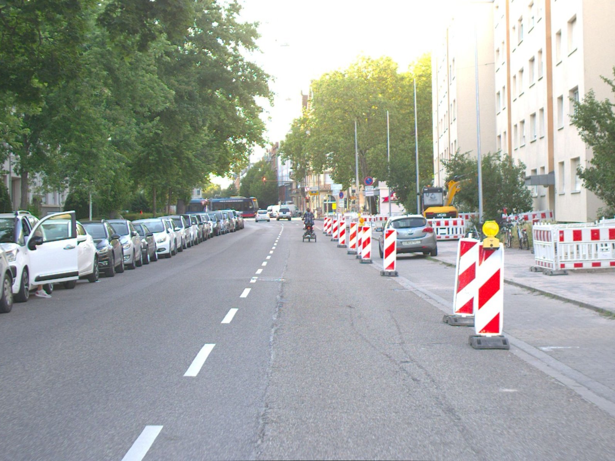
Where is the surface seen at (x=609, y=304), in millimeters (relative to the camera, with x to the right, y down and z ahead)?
(4662, 1137, 20321)

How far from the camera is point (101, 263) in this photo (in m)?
29.7

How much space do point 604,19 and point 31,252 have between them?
31.3 metres

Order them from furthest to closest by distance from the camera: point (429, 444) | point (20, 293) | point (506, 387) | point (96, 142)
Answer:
point (96, 142) → point (20, 293) → point (506, 387) → point (429, 444)

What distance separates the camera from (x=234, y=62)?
243 feet

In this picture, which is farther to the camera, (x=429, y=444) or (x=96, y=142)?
(x=96, y=142)

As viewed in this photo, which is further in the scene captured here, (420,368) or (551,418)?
(420,368)

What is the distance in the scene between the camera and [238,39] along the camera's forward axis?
7074 centimetres

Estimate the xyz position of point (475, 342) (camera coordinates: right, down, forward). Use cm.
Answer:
(202, 134, 1582)

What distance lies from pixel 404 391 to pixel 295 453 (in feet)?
10.4

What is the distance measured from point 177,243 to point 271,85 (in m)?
26.7

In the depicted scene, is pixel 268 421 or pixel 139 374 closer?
pixel 268 421

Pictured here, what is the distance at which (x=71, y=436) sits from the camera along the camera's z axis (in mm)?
9097

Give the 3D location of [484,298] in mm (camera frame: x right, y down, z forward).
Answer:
(2455, 941, 18242)

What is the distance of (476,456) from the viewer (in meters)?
8.38

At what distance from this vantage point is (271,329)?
57.8ft

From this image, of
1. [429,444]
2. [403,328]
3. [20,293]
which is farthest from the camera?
[20,293]

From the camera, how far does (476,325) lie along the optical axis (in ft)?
59.3

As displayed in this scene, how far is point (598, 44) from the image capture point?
4917 cm

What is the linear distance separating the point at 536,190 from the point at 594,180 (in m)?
13.5

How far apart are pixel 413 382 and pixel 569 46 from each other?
4650cm

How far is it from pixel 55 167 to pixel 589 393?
39391 mm

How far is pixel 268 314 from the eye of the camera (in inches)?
807
